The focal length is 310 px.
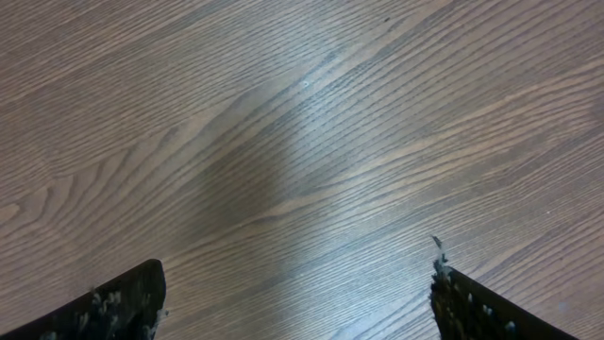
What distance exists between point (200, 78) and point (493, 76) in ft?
1.001

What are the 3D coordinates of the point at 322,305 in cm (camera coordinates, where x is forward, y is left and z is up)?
(34.9, -2.2, -15.4)

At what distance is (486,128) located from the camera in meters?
0.329

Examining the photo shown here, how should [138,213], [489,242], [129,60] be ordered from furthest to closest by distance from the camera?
[489,242]
[138,213]
[129,60]

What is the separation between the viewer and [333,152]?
0.325 metres

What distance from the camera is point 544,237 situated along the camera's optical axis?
34.9 centimetres

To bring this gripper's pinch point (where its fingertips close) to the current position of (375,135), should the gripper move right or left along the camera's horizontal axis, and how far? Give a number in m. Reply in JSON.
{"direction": "right", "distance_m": 0.077}

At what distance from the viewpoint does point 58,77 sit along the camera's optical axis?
11.94 inches

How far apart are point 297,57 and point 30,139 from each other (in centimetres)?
28.5

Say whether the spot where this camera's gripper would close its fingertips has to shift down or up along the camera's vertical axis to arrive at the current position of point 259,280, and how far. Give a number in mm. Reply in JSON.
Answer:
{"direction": "down", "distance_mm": 89}

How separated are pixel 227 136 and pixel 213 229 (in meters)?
0.101

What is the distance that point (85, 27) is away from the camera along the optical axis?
0.978 ft

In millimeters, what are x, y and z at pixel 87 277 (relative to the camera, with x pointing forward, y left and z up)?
(331, 236, -117)

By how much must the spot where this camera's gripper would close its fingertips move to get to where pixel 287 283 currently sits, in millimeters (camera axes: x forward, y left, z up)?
(248, 17, -93)

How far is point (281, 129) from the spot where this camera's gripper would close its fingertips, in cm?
23.8

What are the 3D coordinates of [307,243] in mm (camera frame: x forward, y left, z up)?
(338, -4, -80)

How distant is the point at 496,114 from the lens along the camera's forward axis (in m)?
0.327

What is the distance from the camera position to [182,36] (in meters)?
0.303

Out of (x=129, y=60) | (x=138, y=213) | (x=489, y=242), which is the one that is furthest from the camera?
(x=489, y=242)

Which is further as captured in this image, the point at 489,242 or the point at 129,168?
the point at 489,242

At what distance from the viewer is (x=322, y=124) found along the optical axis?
32.1 centimetres

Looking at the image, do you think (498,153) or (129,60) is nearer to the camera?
(129,60)

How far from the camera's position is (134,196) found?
12.69 inches

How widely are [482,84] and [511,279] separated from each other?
0.227 m

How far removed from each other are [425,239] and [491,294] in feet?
0.953

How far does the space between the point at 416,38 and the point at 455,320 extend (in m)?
0.299
